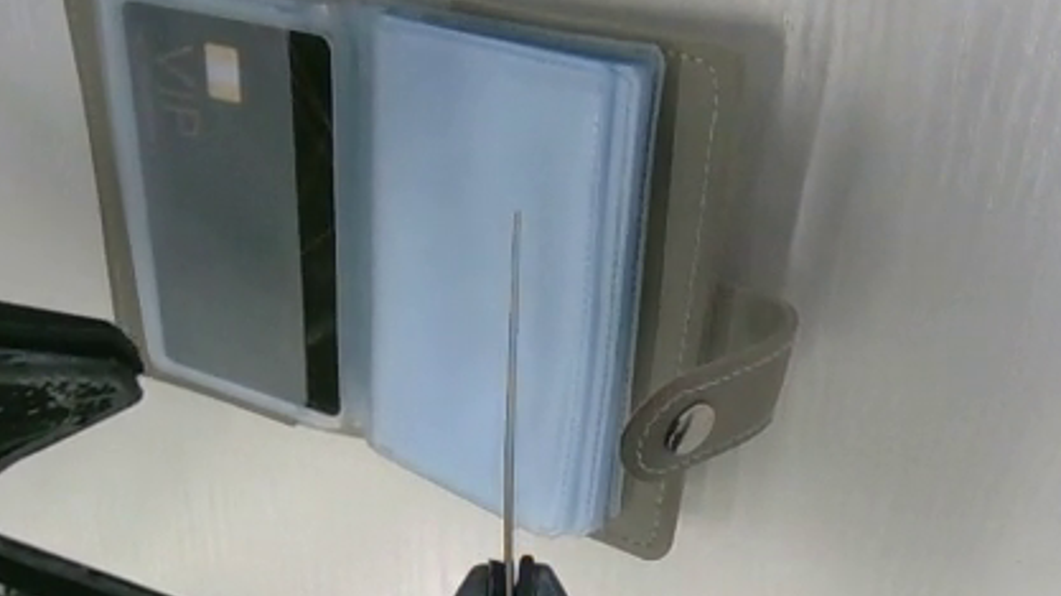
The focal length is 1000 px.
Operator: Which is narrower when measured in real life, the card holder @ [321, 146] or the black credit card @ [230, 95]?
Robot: the black credit card
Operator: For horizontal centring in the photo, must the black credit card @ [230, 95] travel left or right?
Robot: right
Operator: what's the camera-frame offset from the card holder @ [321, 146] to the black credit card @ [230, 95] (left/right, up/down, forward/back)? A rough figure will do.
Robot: 2 centimeters to the left, 1 centimeter up, 1 centimeter forward
